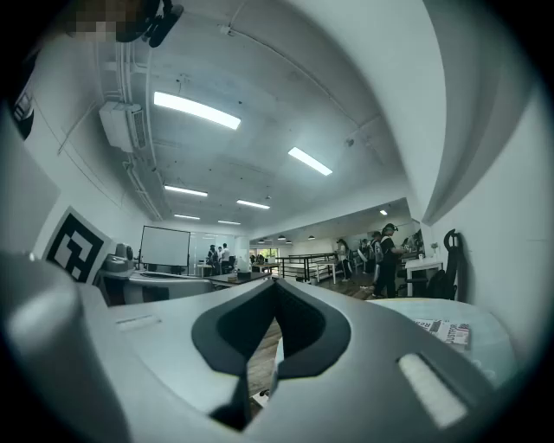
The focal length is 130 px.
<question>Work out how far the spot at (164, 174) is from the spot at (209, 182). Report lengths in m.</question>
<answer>It's about 1.68 meters.</answer>
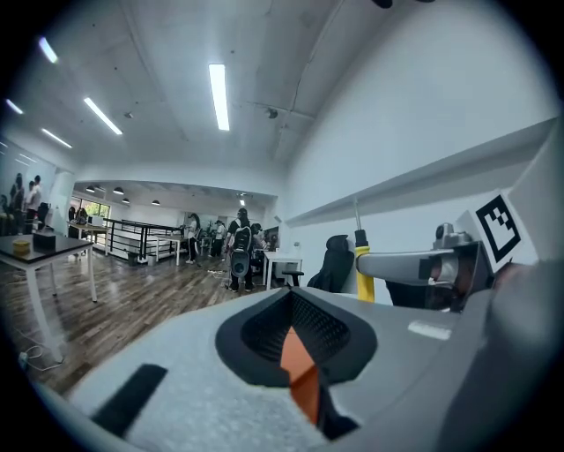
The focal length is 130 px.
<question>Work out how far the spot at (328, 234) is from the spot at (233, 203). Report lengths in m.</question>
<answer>It's about 4.30 meters.</answer>
